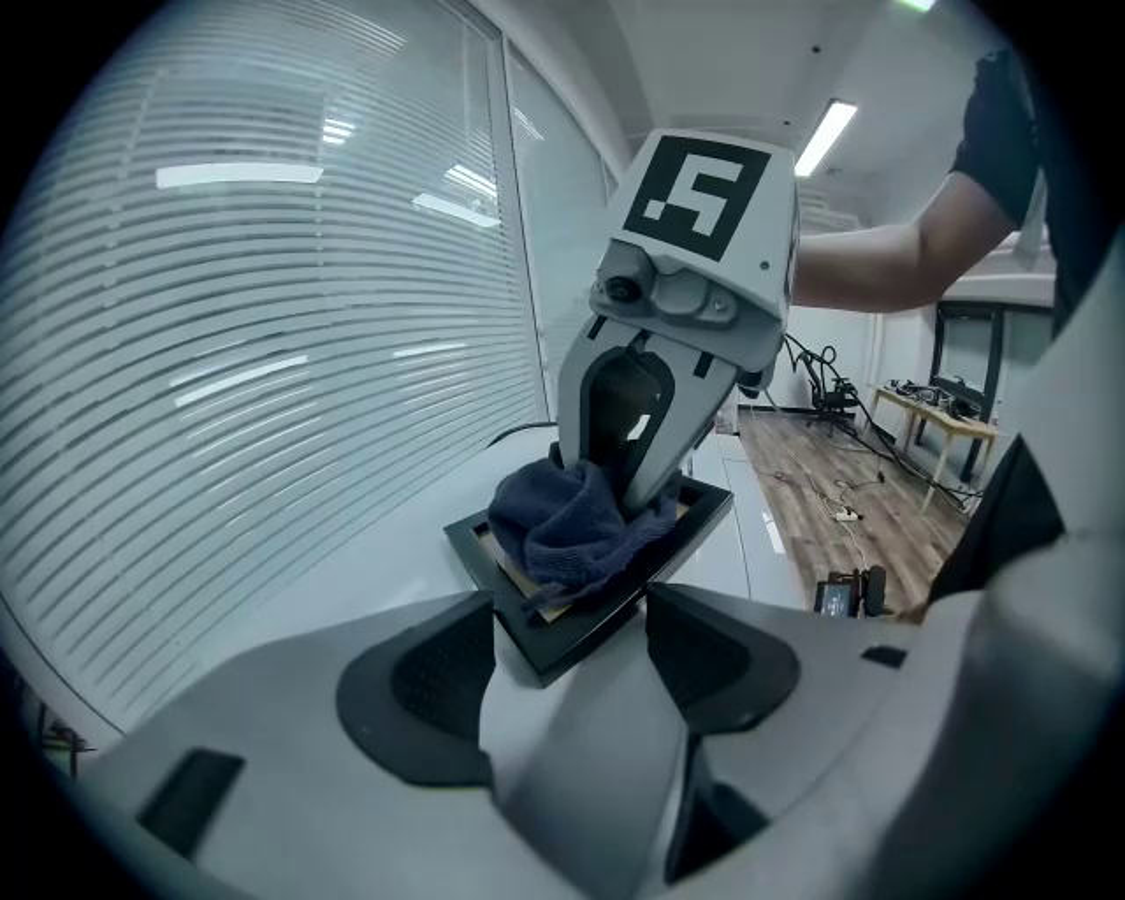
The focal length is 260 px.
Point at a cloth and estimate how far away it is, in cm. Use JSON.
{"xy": [565, 519], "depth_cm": 11.7}
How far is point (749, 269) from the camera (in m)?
0.074
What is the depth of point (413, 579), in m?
0.142
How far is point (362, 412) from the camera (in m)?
0.349
